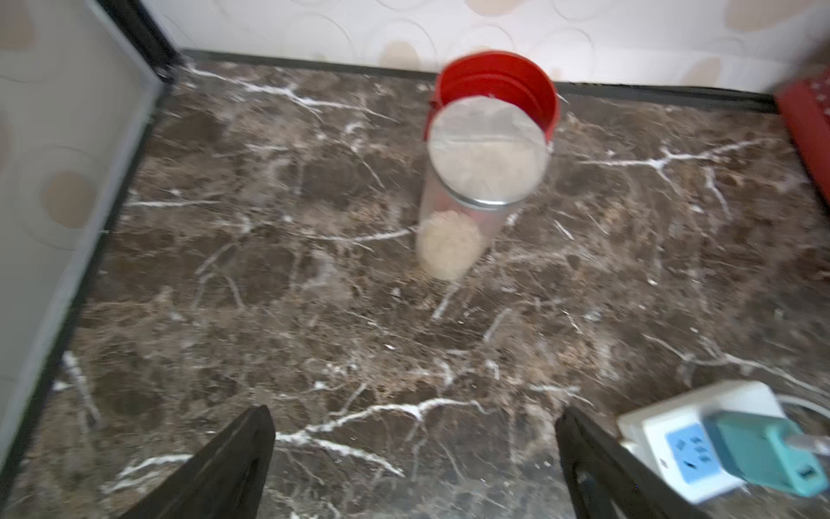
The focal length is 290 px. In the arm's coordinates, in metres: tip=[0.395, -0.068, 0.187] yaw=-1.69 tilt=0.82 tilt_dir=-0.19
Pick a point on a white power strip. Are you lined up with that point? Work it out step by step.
White power strip: at (665, 418)
Going straight down, the gripper lands at: (397, 391)
Offset right in the image ≈ 0.222 m
Offset up in the image ≈ -0.020 m
Image right, in the arm's axes = (cos(yaw), sin(yaw)) = (cos(-1.69), sin(-1.69)) = (-0.119, -0.993)
Image up, in the arm's axes = (-sin(yaw), cos(yaw)) = (0.993, -0.119)
Move = offset right × image right + offset up × image up = 0.222 × (-0.119, -0.993) + (-0.020) × (0.993, -0.119) = (-0.046, -0.218) m
New position = tip + move = (0.395, -0.068) + (-0.046, -0.218) = (0.349, -0.286) m
Length of the move = √((-0.046)² + (-0.218)²) = 0.223 m
Lined up (within 0.02 m)? 0.223 ≥ 0.02, so no
